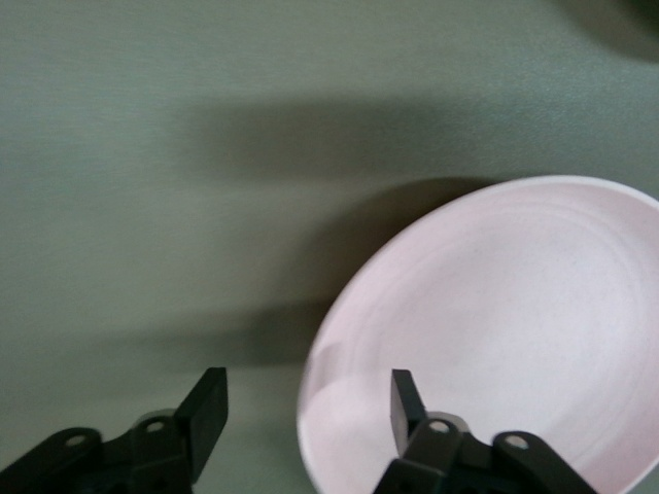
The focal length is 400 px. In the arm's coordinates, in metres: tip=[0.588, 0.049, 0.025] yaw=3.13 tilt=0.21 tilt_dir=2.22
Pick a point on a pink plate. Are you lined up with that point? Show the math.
Pink plate: pixel (493, 318)
Where the gripper would land: (307, 402)
Error right in the picture ~ 0.093 m
Error up in the picture ~ 0.019 m
Picture right, in the arm's axes = (cos(yaw), sin(yaw)) = (cos(3.13), sin(3.13)) = (-1.000, 0.012)
Picture up, in the arm's axes = (-sin(yaw), cos(yaw)) = (-0.012, -1.000)
Move = error right * picture right + error up * picture up = 0.093 * (-1.000, 0.012) + 0.019 * (-0.012, -1.000) = (-0.093, -0.018) m
New position = tip + move = (0.588, 0.049) + (-0.093, -0.018) = (0.495, 0.031) m
Distance to move = sqrt((-0.093)**2 + (-0.018)**2) = 0.095 m
Lined up (within 0.02 m)? 0.095 >= 0.02, so no
